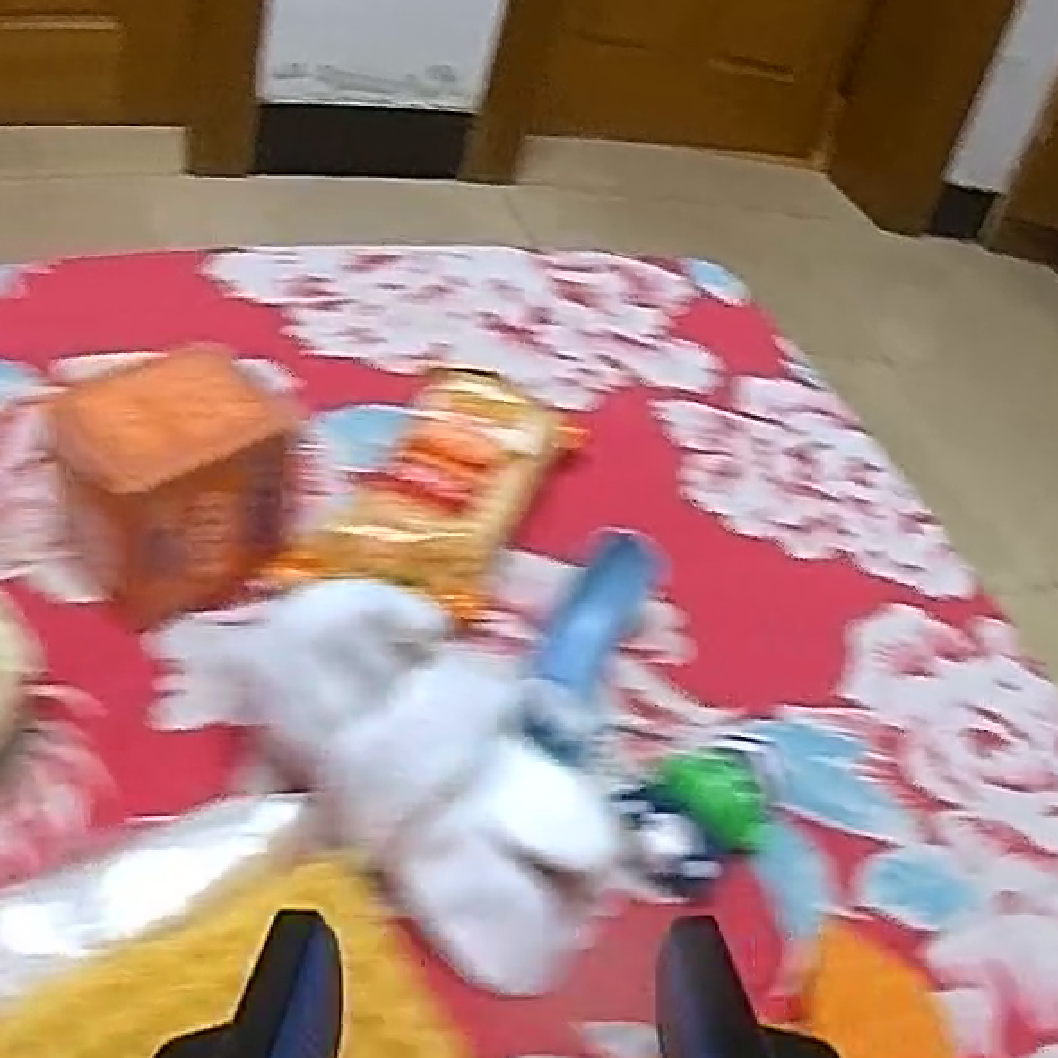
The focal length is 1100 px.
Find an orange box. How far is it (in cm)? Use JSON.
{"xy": [171, 449], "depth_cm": 23.2}
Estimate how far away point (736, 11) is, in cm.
182.1
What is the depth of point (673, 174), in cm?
191.5
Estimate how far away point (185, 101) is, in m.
1.48
